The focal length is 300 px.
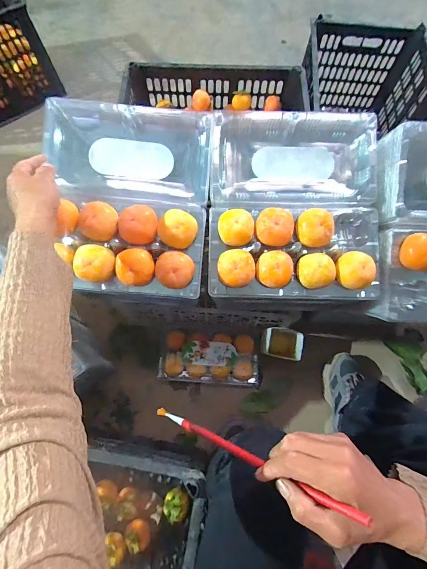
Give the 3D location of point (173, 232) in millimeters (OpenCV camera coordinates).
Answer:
(-58, -76, 438)

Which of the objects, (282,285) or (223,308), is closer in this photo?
(282,285)

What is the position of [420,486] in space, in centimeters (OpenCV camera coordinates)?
(20.5, 20.0, 29.6)

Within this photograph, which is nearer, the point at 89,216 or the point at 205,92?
the point at 89,216

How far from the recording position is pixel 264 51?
130.3 cm

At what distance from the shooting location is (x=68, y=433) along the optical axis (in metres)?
0.25

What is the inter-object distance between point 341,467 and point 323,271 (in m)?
0.25

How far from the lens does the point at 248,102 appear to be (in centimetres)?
88.6

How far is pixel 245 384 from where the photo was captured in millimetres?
771

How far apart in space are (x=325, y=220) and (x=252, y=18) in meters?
1.46

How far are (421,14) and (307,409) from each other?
5.681ft

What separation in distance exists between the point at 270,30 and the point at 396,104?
0.71 m

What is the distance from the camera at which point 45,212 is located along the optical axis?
36.2cm

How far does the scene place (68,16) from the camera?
4.344ft

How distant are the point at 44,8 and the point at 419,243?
5.828 ft

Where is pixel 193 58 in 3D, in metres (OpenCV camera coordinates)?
(-0.096, -1.068, 1.415)

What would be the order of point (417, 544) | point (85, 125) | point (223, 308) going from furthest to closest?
point (223, 308)
point (85, 125)
point (417, 544)

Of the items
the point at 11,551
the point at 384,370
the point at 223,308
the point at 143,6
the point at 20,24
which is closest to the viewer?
the point at 11,551

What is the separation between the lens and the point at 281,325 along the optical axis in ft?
2.46

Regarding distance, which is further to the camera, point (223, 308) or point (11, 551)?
point (223, 308)

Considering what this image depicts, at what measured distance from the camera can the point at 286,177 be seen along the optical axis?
0.50 meters

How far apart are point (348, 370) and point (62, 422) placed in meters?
0.70

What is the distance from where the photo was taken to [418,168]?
0.49 m
